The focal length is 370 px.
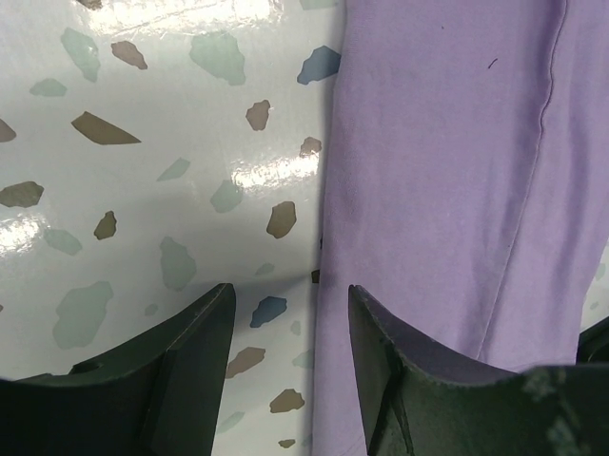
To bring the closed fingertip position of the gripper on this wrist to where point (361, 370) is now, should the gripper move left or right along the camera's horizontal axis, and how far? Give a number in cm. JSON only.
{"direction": "right", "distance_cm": 2.3}

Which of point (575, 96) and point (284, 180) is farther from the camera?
point (575, 96)

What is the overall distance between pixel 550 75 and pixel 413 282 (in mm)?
131

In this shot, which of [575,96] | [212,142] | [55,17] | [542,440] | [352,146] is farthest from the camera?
[575,96]

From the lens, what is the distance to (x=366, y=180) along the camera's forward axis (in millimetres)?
164

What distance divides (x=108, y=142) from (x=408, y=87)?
118 millimetres

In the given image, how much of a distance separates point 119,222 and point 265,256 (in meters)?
0.056

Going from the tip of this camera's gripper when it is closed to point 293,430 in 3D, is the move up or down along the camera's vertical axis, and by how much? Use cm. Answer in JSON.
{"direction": "down", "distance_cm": 8.2}

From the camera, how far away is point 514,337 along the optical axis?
0.870 feet

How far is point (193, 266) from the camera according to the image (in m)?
0.142

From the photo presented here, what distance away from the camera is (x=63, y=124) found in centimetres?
11.0

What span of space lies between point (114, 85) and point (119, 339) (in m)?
0.090

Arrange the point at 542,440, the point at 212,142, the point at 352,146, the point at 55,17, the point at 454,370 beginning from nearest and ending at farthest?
the point at 542,440 → the point at 454,370 → the point at 55,17 → the point at 212,142 → the point at 352,146

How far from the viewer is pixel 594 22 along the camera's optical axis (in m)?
0.195

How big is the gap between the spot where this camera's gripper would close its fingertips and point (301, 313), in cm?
2.8

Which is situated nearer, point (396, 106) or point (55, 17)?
point (55, 17)

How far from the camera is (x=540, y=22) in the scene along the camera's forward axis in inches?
7.03

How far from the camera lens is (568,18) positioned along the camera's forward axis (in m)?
0.186

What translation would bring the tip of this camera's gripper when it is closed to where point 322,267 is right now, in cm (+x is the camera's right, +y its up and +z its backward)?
(1.3, 0.8, -2.0)

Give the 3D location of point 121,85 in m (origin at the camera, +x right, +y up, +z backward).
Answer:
(-0.058, 0.045, -0.113)

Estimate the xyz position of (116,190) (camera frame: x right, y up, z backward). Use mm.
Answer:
(-64, 13, -122)

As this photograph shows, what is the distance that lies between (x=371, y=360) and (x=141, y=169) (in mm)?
94

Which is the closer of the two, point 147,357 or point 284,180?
point 147,357

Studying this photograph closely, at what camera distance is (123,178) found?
121 mm

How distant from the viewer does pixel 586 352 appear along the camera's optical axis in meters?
0.317

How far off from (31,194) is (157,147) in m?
0.039

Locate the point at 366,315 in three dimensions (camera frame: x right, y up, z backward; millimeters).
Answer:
(16, -24, -107)
